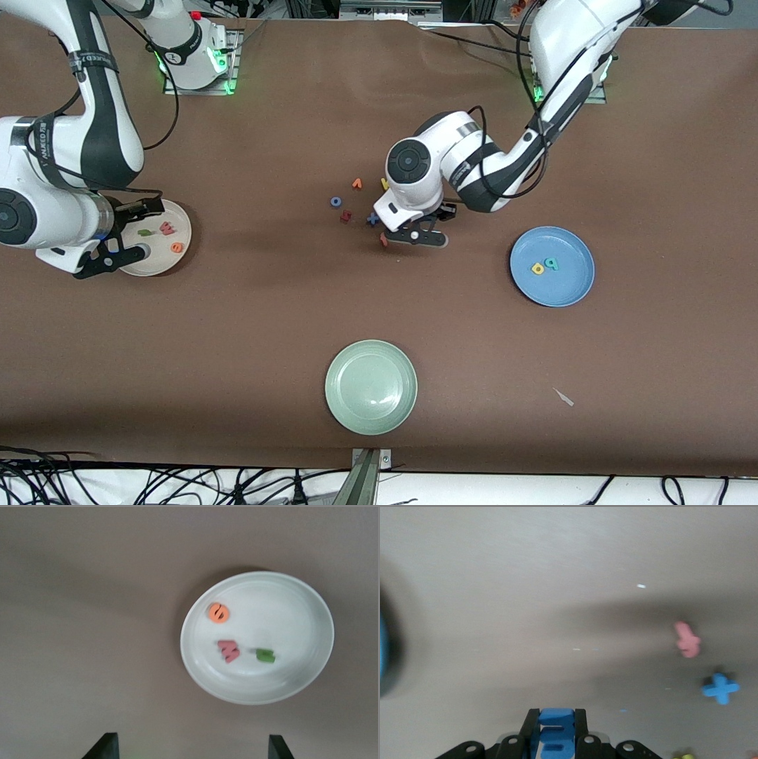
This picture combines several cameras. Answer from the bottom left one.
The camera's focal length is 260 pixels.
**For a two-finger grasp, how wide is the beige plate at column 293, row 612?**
19.6 centimeters

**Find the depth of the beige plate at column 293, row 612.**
32.7 centimeters

